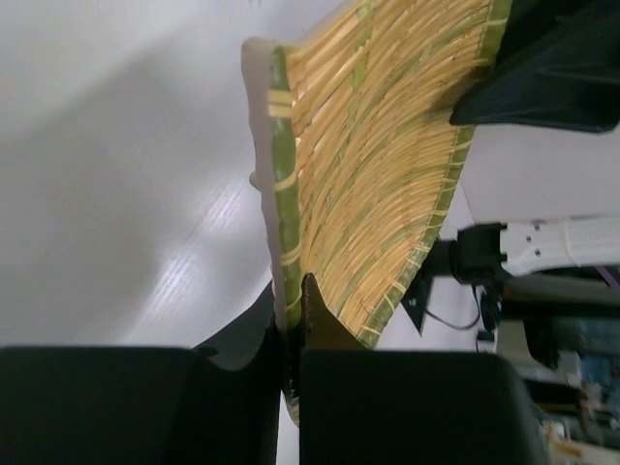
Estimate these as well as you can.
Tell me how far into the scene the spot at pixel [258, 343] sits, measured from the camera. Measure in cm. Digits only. 7.9
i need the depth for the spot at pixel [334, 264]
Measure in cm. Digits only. 18.5
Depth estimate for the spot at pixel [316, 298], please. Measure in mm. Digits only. 112
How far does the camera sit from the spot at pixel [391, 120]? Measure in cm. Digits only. 16.1
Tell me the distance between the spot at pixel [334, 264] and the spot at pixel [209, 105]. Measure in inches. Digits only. 8.5
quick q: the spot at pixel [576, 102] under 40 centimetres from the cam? yep
